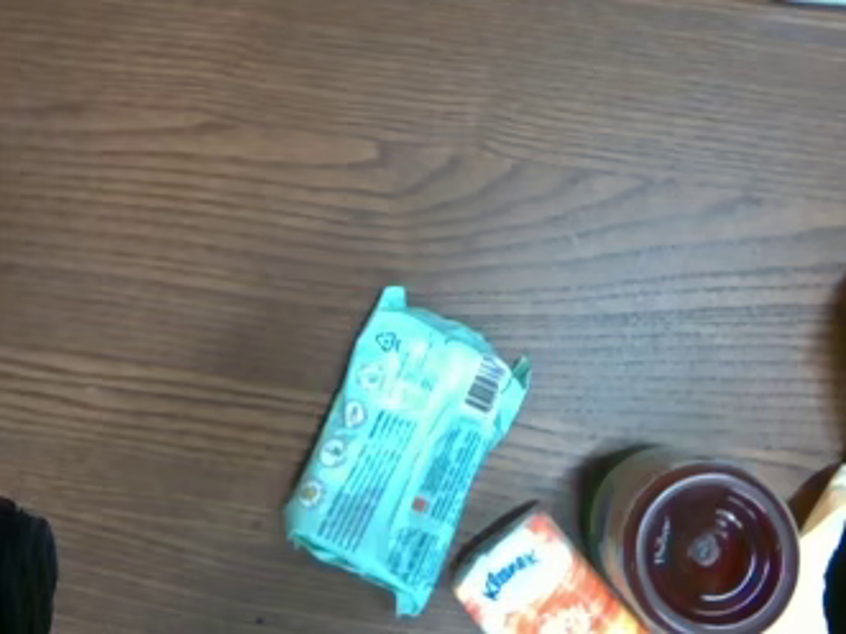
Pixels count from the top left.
How much does the teal packet measure along its longest side?
Answer: about 0.113 m
Do you know how wide the teal packet is?
Answer: about 0.069 m
How far is the teal packet from where the picture was taken?
Answer: about 0.365 m
